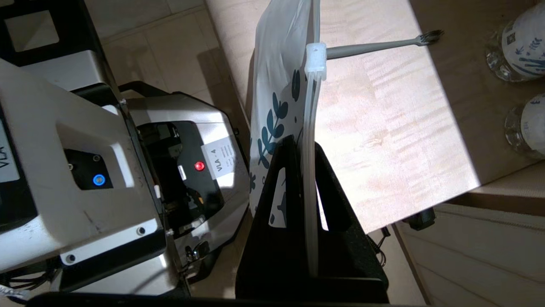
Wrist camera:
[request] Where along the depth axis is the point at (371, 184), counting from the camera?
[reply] 11 inches
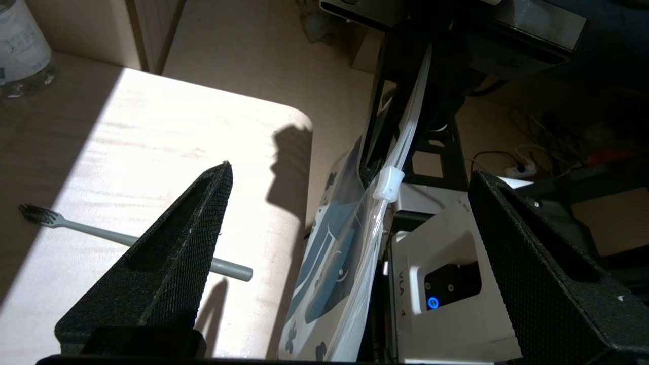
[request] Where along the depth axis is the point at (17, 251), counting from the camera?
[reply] 10 inches
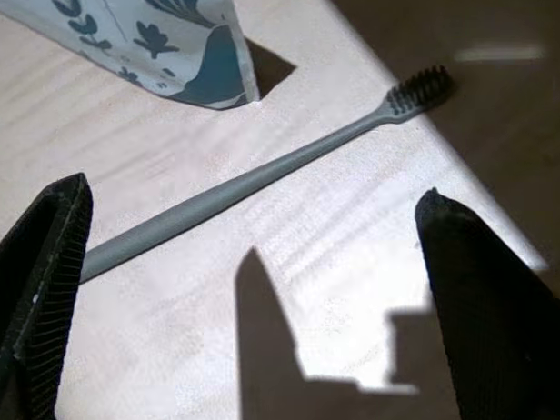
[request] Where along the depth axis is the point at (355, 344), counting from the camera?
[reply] 9 inches
